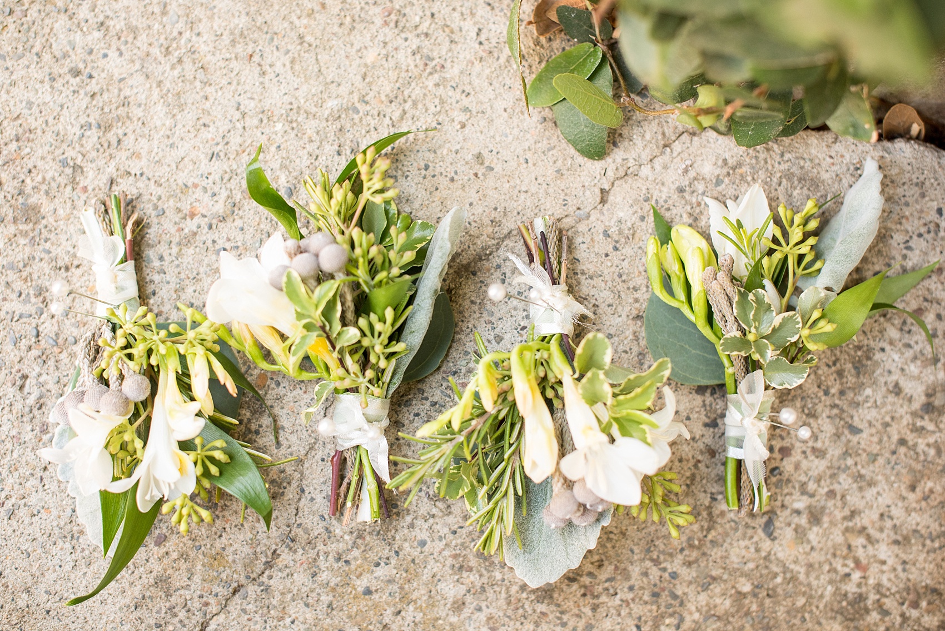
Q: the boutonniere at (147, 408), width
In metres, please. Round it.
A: about 0.07 m
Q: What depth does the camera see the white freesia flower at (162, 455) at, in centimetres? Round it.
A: about 23 cm
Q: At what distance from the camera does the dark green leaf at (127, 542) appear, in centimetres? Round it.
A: about 25 cm
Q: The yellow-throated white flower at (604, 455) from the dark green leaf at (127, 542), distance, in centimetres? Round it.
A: about 16 cm
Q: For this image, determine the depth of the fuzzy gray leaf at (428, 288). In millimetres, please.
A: about 242 mm
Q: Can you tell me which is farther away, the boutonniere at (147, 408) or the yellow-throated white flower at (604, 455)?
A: the boutonniere
